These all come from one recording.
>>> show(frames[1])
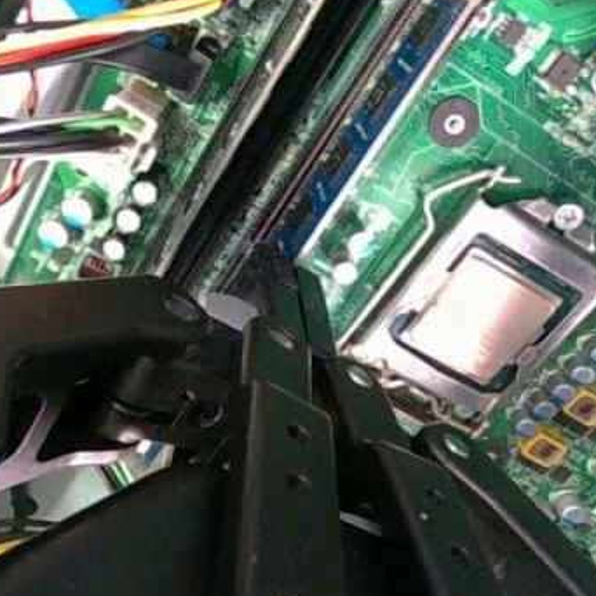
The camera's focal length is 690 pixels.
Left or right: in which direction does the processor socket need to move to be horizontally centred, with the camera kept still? left
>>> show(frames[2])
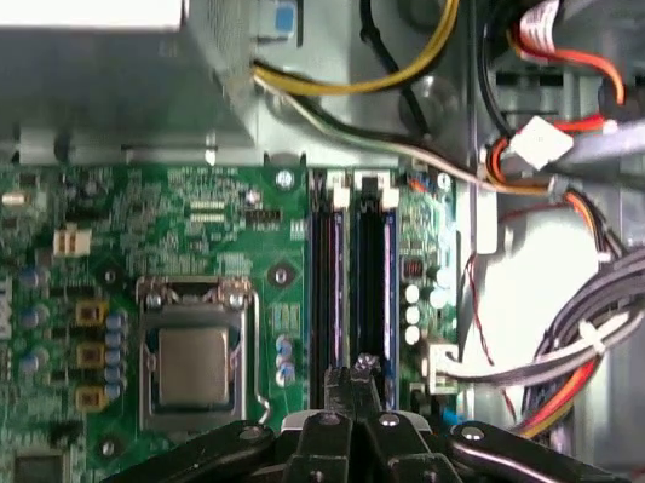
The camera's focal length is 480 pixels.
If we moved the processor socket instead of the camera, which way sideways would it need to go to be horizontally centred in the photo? right
